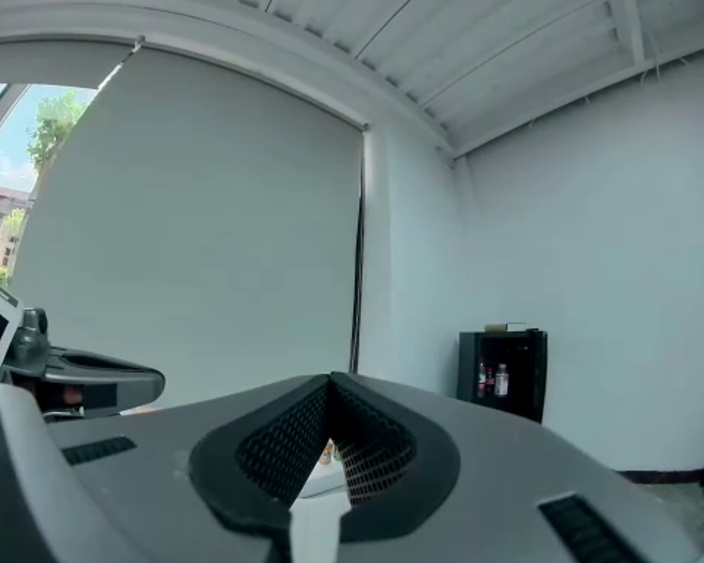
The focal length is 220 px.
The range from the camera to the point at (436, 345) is 1380 millimetres.
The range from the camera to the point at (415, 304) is 1296 millimetres.
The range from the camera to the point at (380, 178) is 1377 millimetres.
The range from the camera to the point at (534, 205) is 1449 millimetres.
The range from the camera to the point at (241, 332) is 914 millimetres.
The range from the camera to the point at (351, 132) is 1494 millimetres.
